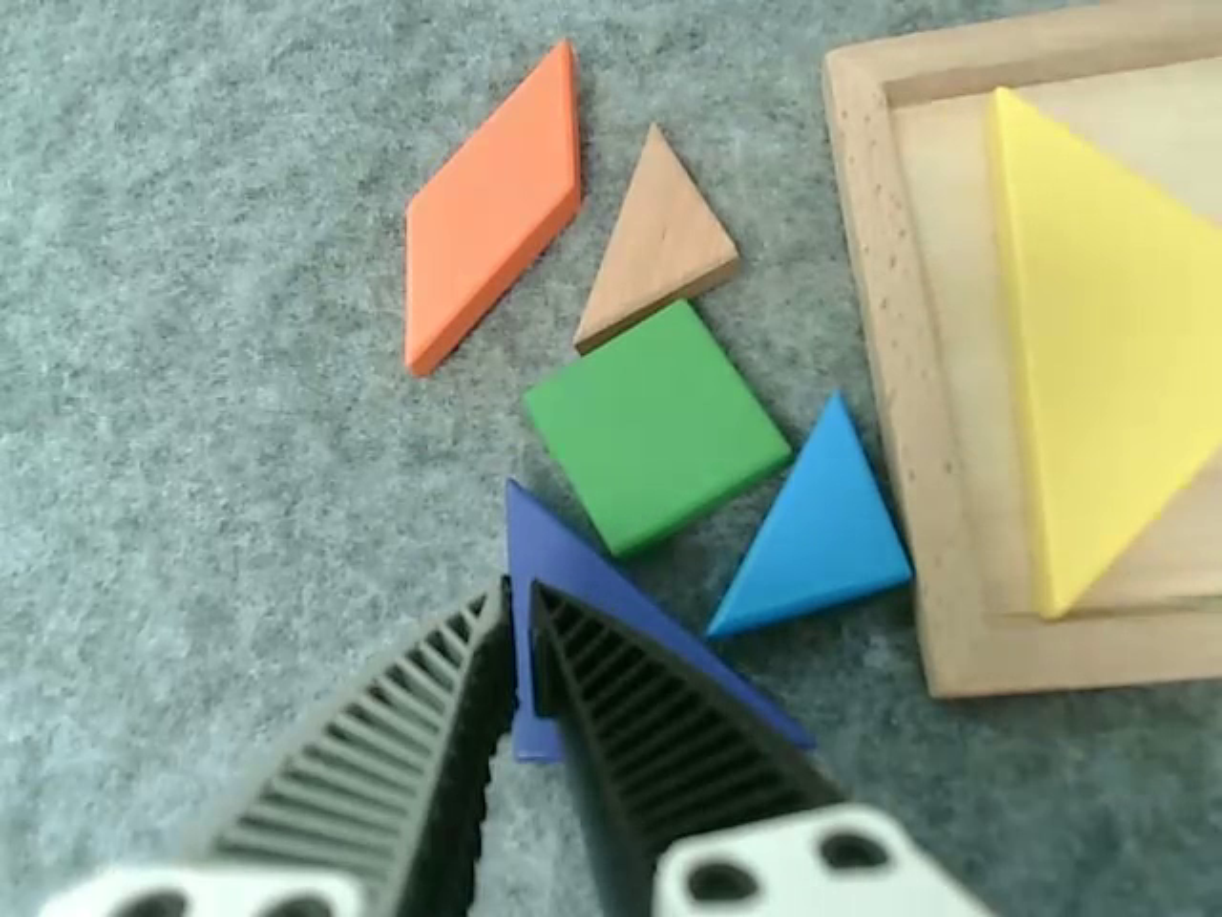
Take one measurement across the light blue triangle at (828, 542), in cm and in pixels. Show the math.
Physical size ≈ 2.2 cm
Edge pixels: (770, 512), (902, 582)
Apparent size = √((902 − 770)² + (582 − 512)²) = 149 px
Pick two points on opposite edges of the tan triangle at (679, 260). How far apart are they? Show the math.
Physical size ≈ 2.3 cm
Edge pixels: (612, 236), (727, 278)
Apparent size = √((727 − 612)² + (278 − 236)²) = 122 px
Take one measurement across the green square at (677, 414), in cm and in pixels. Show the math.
Physical size ≈ 3.4 cm
Edge pixels: (571, 479), (739, 377)
Apparent size = √((739 − 571)² + (479 − 377)²) = 197 px
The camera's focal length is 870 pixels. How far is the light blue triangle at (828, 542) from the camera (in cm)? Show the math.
Distance from the camera = focal length × physical size ÷ apparent size = 870 × 2.2 ÷ 149 = 12.8 cm
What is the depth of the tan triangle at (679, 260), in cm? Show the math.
Distance from the camera = focal length × physical size ÷ apparent size = 870 × 2.3 ÷ 122 = 16.4 cm
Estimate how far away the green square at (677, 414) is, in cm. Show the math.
Distance from the camera = focal length × physical size ÷ apparent size = 870 × 3.4 ÷ 197 = 15.0 cm
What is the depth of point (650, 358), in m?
0.15
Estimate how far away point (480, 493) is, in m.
0.16
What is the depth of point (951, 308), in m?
0.15
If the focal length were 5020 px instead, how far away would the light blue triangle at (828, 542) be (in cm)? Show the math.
Distance from the camera = focal length × physical size ÷ apparent size = 5020 × 2.2 ÷ 149 = 74.1 cm
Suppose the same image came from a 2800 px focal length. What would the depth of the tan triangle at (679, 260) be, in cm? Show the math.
Distance from the camera = focal length × physical size ÷ apparent size = 2800 × 2.3 ÷ 122 = 52.8 cm
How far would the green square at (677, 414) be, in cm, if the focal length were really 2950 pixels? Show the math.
Distance from the camera = focal length × physical size ÷ apparent size = 2950 × 3.4 ÷ 197 = 50.9 cm
